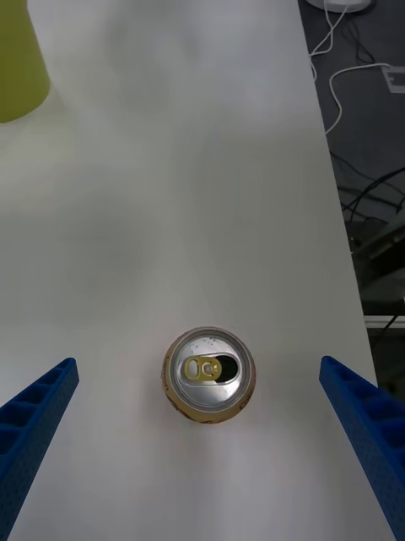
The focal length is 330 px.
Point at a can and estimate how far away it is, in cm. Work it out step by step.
Position in the image: (202, 374)
Edges: (208, 327), (208, 423)
Size in pixels = 423 − 327 = 96 px
Actual size ≈ 6.2 cm
Distance = focal length × actual size / size in pixels = 330 × 6.2 / 96 = 21.3 cm
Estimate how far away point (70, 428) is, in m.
0.312
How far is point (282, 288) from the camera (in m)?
0.381
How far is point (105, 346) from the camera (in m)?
0.348
